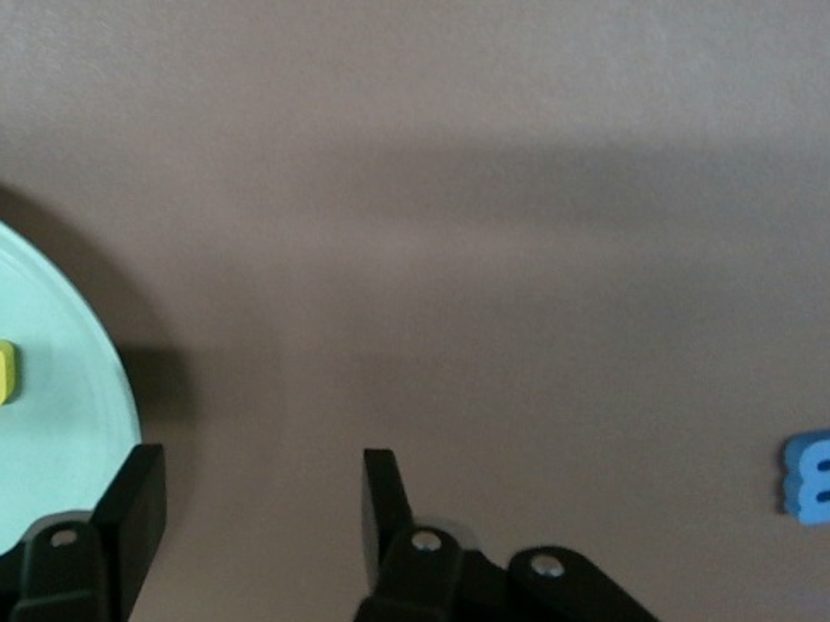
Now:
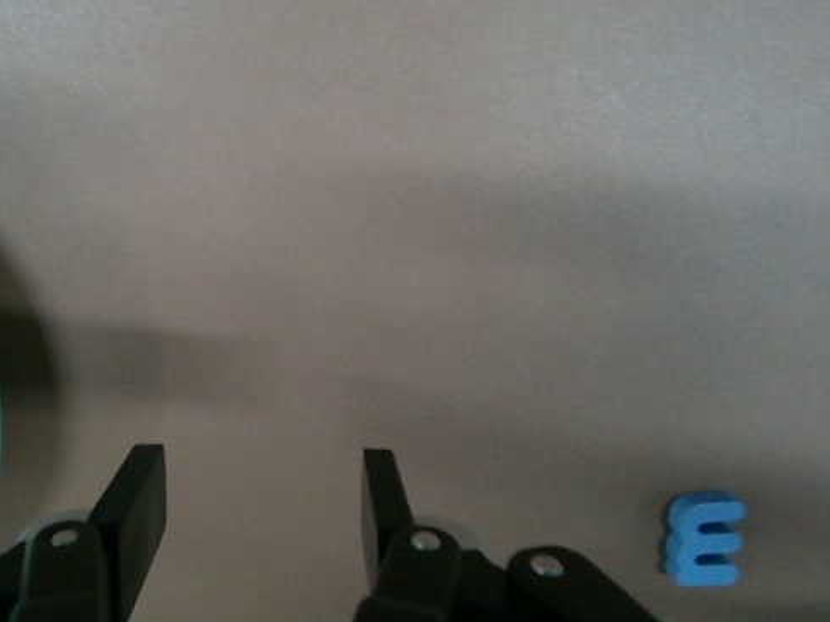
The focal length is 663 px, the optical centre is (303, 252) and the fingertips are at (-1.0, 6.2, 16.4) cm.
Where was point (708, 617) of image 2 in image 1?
out of view
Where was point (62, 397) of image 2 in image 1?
[196, 408]
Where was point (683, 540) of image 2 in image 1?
[803, 480]
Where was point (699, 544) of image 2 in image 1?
[819, 482]
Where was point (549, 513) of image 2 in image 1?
[664, 466]
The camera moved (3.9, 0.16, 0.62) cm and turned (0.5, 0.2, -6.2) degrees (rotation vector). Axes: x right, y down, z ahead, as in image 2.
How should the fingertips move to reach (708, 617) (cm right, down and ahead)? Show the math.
Match in image 1: out of view, so can't triangulate
Estimated depth ≈ 26.6 cm
Right of the camera ≈ 16.4 cm
Down from the camera ≈ 14.8 cm
Offset = (right, down, depth) - fingertips = (16.4, 14.8, 26.6) - (-1.0, 6.2, 16.4) = (17.4, 8.6, 10.2) cm
Would the fingertips close on that exact spot? no
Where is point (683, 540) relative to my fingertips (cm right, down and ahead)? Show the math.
Match in image 1: (803, 480)
Lens distortion: small
Without the rotation = (803, 480) rotated by (-0.5, -0.2, 6.2) degrees = (773, 539)
Disparity in x = 773 - 683 = 90 px
Pixels from centre = 773 - 303 = 470 px
Depth = (focal length * move right - pixels from centre * move ahead) / disparity = (663 * 3.9 - 470 * 0.62) / 90 = (2585.7 - 291.4) / 90 = 2294.3 / 90 = 25.5 cm
Right of the camera ≈ 14.8 cm
Down from the camera ≈ 11.3 cm
Offset = (right, down, depth) - fingertips = (14.8, 11.3, 25.5) - (-1.0, 6.2, 16.4) = (15.8, 5.1, 9.1) cm
Would the fingertips close on that exact spot? no
